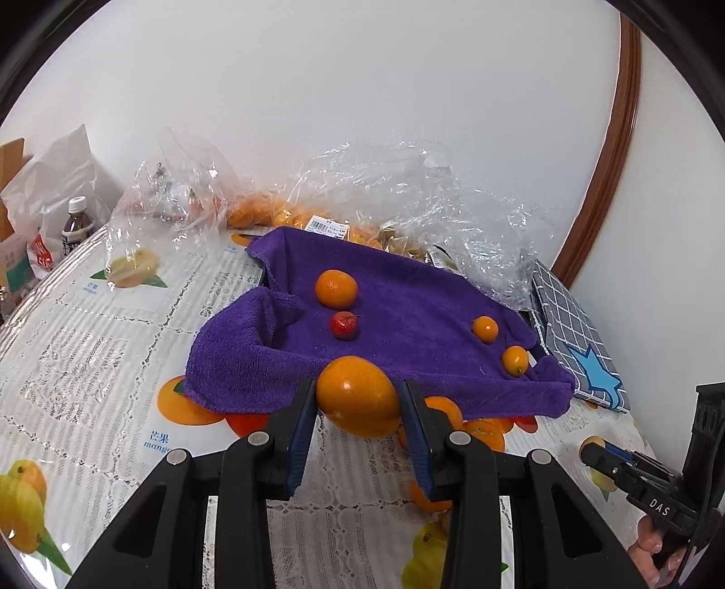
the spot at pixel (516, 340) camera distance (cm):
32.6
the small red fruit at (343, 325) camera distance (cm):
22.7
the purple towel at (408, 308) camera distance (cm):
31.8
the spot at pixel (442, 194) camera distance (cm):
41.6
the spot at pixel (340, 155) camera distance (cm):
37.9
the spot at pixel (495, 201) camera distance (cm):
34.9
